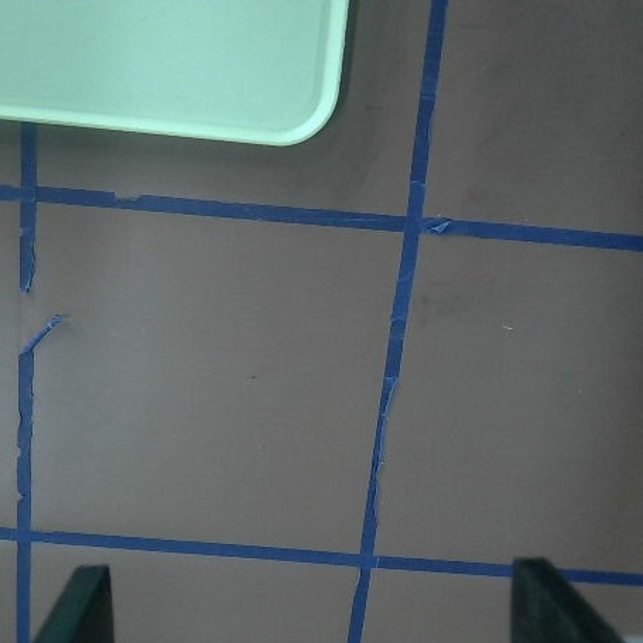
Where is the blue tape grid at [27, 194] relative to my fingertips, in my own frame? No need to be exact.
Answer: Move the gripper 159 mm to the left, 123 mm up and 264 mm forward.
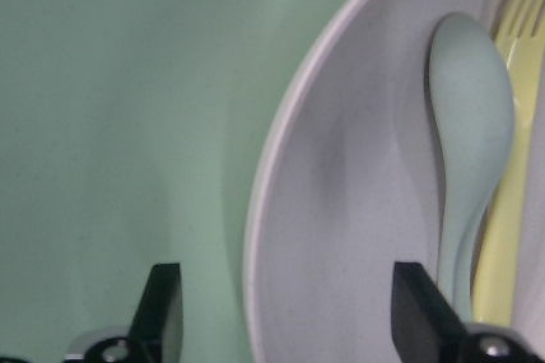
Where is the fork at [525, 23] relative to my fingertips, in my own frame? No need to be exact.
Answer: Move the gripper 84 mm to the right, 71 mm up and 66 mm forward.
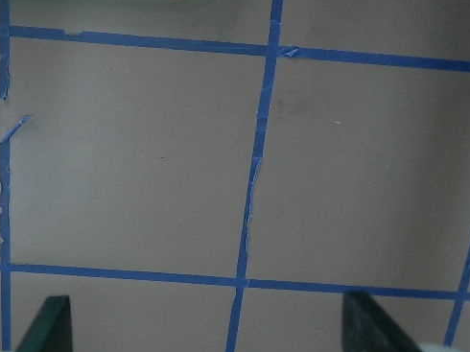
Where is the blue tape grid at [6, 31] relative to my fingertips, in my own frame? No need to be exact.
Answer: Move the gripper 162 mm to the left, 133 mm up and 254 mm forward.
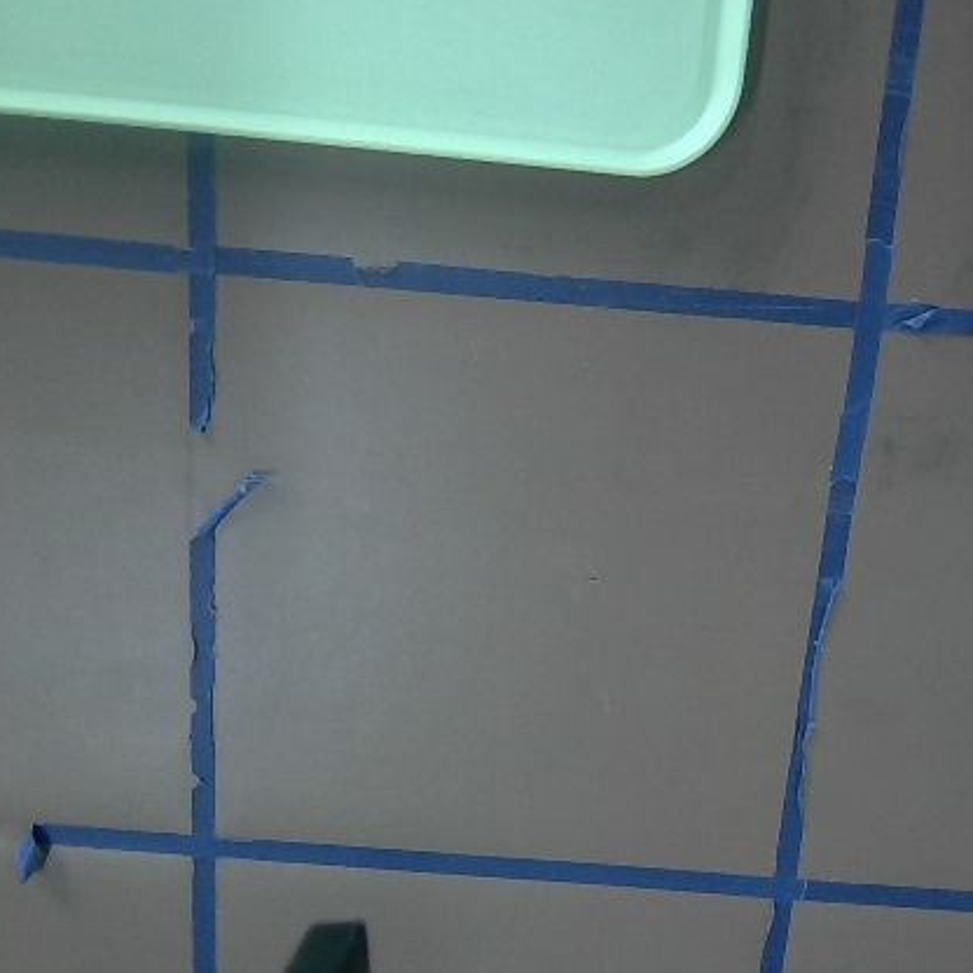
Where is the blue tape grid at [199, 260] relative to my fingertips, in my own frame? No need to be exact.
Answer: Move the gripper 163 mm to the left, 138 mm up and 245 mm forward.
